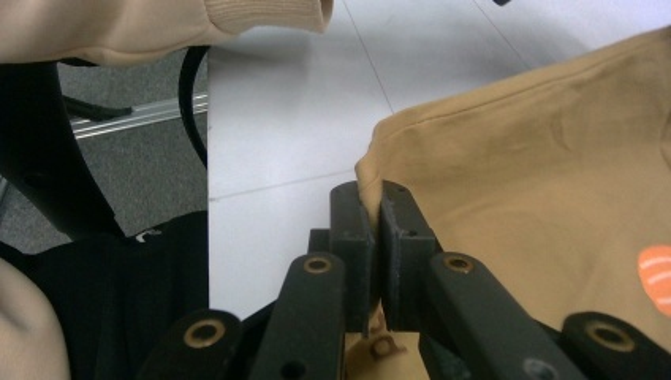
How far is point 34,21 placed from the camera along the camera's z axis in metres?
0.177

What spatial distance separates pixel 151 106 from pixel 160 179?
0.963 ft

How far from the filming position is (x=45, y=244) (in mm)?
881

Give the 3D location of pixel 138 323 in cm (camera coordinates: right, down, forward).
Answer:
(-13.5, 9.3, 23.6)

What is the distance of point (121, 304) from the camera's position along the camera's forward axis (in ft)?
0.795

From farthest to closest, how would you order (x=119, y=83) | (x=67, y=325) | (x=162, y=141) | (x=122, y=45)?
1. (x=119, y=83)
2. (x=162, y=141)
3. (x=67, y=325)
4. (x=122, y=45)

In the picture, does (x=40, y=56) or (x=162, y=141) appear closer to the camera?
(x=40, y=56)

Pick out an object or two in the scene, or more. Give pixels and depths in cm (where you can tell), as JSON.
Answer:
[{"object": "tan hem", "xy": [540, 181]}, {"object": "beige sleeve", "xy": [160, 26], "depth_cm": 18.9}, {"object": "black cable", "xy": [190, 95]}]

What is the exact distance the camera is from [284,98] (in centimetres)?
21.4

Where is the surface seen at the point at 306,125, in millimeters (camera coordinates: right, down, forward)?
(-17, -37, 201)

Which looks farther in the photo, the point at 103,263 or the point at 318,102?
the point at 103,263

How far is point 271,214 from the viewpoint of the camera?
0.172 metres

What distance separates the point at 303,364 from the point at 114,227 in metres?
0.442

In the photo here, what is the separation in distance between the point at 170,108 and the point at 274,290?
1.128m

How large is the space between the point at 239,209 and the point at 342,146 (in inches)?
2.56

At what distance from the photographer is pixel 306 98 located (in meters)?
0.213

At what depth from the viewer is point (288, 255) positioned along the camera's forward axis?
160 millimetres

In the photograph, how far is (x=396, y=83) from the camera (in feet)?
0.710
